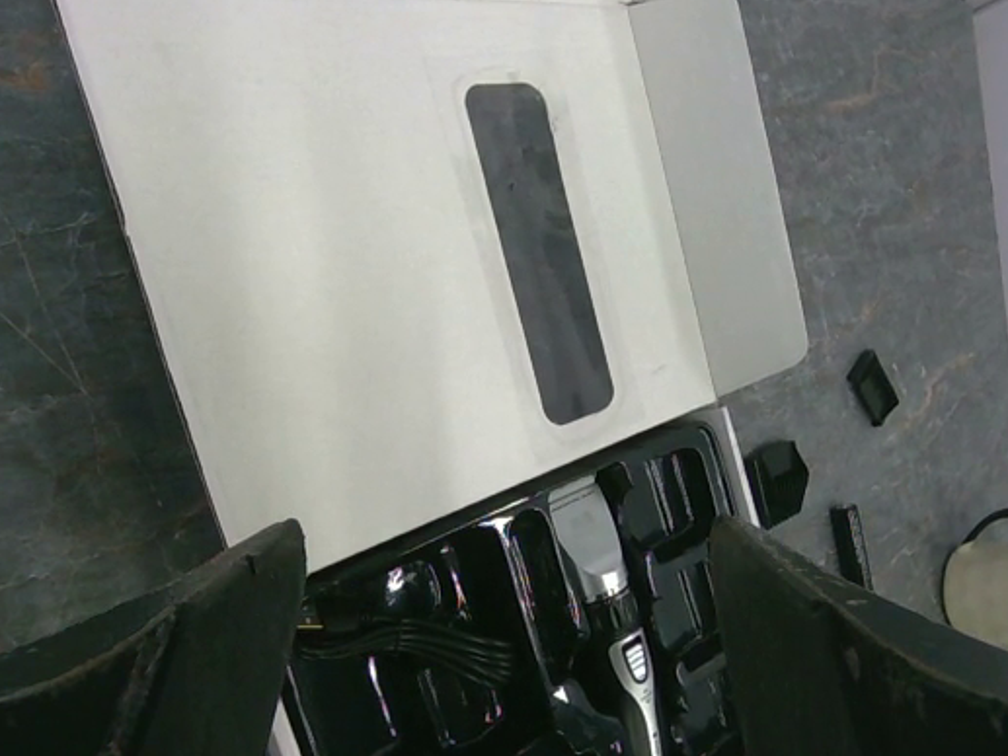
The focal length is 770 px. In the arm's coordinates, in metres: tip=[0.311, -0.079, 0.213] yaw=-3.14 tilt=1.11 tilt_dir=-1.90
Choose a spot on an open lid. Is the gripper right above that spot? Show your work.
Open lid: pixel (369, 258)
Where the gripper would land: (280, 535)
Offset right in the picture ≈ 0.027 m
Offset up in the picture ≈ 0.105 m
Picture right, in the arm's axes = (cos(yaw), sin(yaw)) = (cos(-3.14), sin(-3.14)) = (-1.000, -0.002)
Picture up, in the arm's axes = (-sin(yaw), cos(yaw)) = (0.002, -1.000)
Move = offset right · picture right + offset up · picture up = 0.027 · (-1.000, -0.002) + 0.105 · (0.002, -1.000) = (-0.027, -0.105) m
New position = tip + move = (0.311, -0.079) + (-0.027, -0.105) = (0.284, -0.184) m
Length of the move = √((-0.027)² + (-0.105)²) = 0.108 m
Lined up (within 0.02 m)? 0.108 ≥ 0.02, so no
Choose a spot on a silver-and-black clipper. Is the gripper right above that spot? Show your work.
Silver-and-black clipper: pixel (615, 593)
Where the gripper would land: (280, 535)
Offset right in the picture ≈ 0.170 m
Offset up in the picture ≈ -0.027 m
Picture right, in the arm's axes = (cos(yaw), sin(yaw)) = (cos(-3.14), sin(-3.14)) = (-1.000, -0.002)
Picture up, in the arm's axes = (-sin(yaw), cos(yaw)) = (0.002, -1.000)
Move = offset right · picture right + offset up · picture up = 0.170 · (-1.000, -0.002) + (-0.027) · (0.002, -1.000) = (-0.170, 0.027) m
New position = tip + move = (0.311, -0.079) + (-0.170, 0.027) = (0.141, -0.052) m
Length of the move = √((-0.170)² + 0.027²) = 0.172 m
Lined up (within 0.02 m)? 0.172 ≥ 0.02, so no
